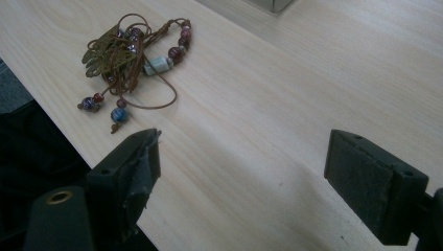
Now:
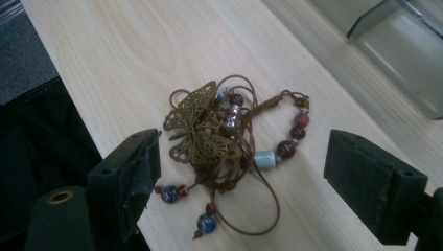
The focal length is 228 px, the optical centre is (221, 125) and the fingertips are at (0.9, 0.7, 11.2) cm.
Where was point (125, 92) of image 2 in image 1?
[54, 52]
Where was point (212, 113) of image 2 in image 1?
[115, 39]
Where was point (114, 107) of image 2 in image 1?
[45, 64]
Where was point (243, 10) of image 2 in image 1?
out of view
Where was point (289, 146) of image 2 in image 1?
[177, 50]
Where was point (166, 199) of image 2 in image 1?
[86, 107]
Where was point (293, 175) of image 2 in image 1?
[186, 72]
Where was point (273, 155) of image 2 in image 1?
[164, 57]
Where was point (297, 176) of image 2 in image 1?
[190, 72]
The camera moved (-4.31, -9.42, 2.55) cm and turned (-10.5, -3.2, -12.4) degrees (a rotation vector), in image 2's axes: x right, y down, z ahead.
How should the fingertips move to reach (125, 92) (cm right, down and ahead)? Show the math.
Match in image 1: (54, 52)
Lens distortion: small
With the camera's turn undone = (54, 52) rotated by (10.5, 3.2, 12.4) degrees = (83, -29)
Disparity in y = -29 - 92 = -121 px
Pixels from centre = -29 - 125 = -154 px
Depth = (focal length * move down - pixels from centre * move ahead) / disparity = (228 * (-9.42) - (-154) * 2.55) / (-121) = (-2147.76 - (-392.7)) / (-121) = -1755.06 / (-121) = 14.5 cm
Right of the camera = (x - centre x) * depth / focal length = (125 - 221) * 14.5 / 228 = -6.1 cm
Down from the camera = (y - centre y) * depth / focal length = (92 - 125) * 14.5 / 228 = -2.1 cm
Offset = (right, down, depth) - fingertips = (-6.1, -2.1, 14.5) - (0.9, 0.7, 11.2) = (-7.0, -2.8, 3.3) cm
If I closed now, would that point be between the fingertips? no
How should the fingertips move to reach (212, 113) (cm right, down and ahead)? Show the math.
Match in image 1: (115, 39)
Lens distortion: small
With the camera's turn undone = (115, 39) rotated by (10.5, 3.2, 12.4) degrees = (147, -32)
Disparity in y = -32 - 113 = -145 px
Pixels from centre = -32 - 125 = -157 px
Depth = (focal length * move down - pixels from centre * move ahead) / disparity = (228 * (-9.42) - (-157) * 2.55) / (-145) = (-2147.76 - (-400.35)) / (-145) = -1747.41 / (-145) = 12.1 cm
Right of the camera = (x - centre x) * depth / focal length = (212 - 221) * 12.1 / 228 = -0.5 cm
Down from the camera = (y - centre y) * depth / focal length = (113 - 125) * 12.1 / 228 = -0.6 cm
Offset = (right, down, depth) - fingertips = (-0.5, -0.6, 12.1) - (0.9, 0.7, 11.2) = (-1.4, -1.3, 0.9) cm
If I closed now, would that point be between the fingertips? maybe
